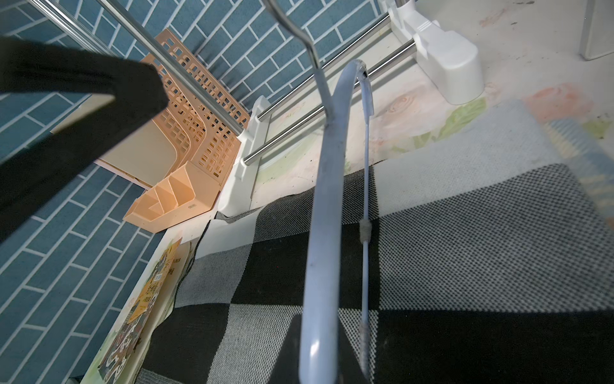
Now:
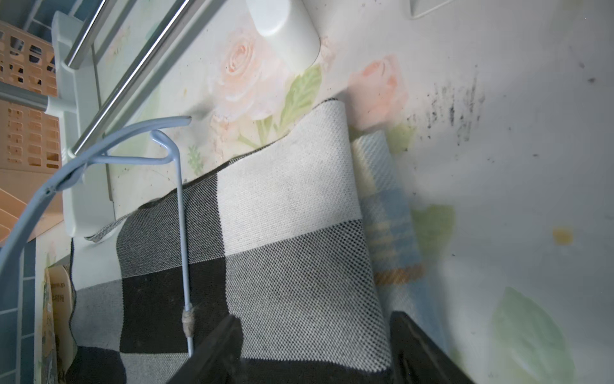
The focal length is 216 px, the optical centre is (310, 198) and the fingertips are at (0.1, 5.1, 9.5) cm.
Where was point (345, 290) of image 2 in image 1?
[559, 223]
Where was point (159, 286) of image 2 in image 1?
[294, 245]
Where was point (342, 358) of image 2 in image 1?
[561, 301]
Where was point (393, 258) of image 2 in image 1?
out of view
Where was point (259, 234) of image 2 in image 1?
[426, 193]
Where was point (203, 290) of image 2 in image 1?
[348, 245]
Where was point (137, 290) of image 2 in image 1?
[268, 250]
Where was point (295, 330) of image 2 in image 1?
[474, 278]
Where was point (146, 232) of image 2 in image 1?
[292, 206]
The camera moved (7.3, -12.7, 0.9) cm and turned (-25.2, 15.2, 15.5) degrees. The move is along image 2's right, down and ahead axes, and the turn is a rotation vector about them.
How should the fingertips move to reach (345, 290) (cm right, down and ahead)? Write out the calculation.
Same point in image 1: (559, 223)
Lens distortion: small
Without the rotation = (559, 223) rotated by (25.2, -15.2, -15.5) degrees = (458, 77)
Shift in y = 77 − 290 = -213 px
Pixels from centre = 77 − 198 = -121 px
Depth = (focal length × move down − pixels from centre × move ahead) / shift = (216 × (-12.7) − (-121) × 0.9) / (-213) = (-2743.2 − (-108.9)) / (-213) = -2634.3 / (-213) = 12.4 cm
Right of the camera ≈ 2.0 cm
Down from the camera ≈ 4.8 cm
From the fingertips = (right, down, depth) − fingertips = (2.0, 4.8, 12.4) − (0.1, 5.1, 9.5) = (1.9, -0.3, 2.9) cm
Between the fingers? no
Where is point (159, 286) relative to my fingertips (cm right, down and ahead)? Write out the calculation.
Same point in image 1: (294, 245)
Lens distortion: small
Without the rotation = (294, 245) rotated by (25.2, -15.2, -15.5) degrees = (234, 160)
Shift in y = 160 − 286 = -126 px
Pixels from centre = 160 − 198 = -38 px
Depth = (focal length × move down − pixels from centre × move ahead) / shift = (216 × (-12.7) − (-38) × 0.9) / (-126) = (-2743.2 − (-34.2)) / (-126) = -2709 / (-126) = 21.5 cm
Right of the camera ≈ -15.1 cm
Down from the camera ≈ 8.2 cm
From the fingertips = (right, down, depth) − fingertips = (-15.1, 8.2, 21.5) − (0.1, 5.1, 9.5) = (-15.2, 3.1, 12.0) cm
Between the fingers? no
